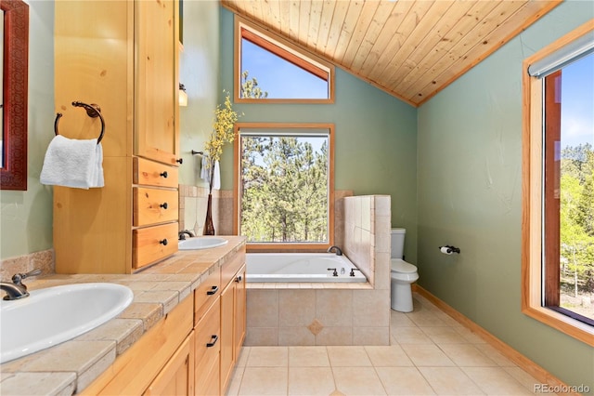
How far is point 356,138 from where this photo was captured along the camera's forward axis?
3480 mm

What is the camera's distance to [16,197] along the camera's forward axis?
91cm

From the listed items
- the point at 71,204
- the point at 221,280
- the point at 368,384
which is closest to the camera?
the point at 71,204

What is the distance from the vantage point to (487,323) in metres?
2.21

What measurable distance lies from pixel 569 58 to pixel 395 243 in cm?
218

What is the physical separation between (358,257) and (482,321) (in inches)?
43.4

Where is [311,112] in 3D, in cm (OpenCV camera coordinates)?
(18, -107, 344)

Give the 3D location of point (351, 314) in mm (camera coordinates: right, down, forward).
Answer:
(433, 928, 2201)

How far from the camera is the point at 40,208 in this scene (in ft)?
3.24

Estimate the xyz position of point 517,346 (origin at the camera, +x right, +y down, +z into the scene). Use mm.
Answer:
(1536, 1032, 1925)

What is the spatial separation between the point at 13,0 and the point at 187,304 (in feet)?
3.77

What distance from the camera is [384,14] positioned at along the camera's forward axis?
7.77 ft

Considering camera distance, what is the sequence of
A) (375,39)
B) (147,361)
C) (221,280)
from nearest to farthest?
(147,361)
(221,280)
(375,39)

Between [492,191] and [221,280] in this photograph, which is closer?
[221,280]

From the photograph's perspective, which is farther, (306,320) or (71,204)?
(306,320)

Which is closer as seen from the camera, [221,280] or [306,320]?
[221,280]

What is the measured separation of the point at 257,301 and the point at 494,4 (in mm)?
2735

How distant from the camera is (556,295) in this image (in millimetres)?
1740

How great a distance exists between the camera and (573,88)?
1.66 metres

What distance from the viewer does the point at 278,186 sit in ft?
11.3

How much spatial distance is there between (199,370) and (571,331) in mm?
1972

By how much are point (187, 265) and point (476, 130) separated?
2.54 metres

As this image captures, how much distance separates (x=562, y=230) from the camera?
1.71 metres
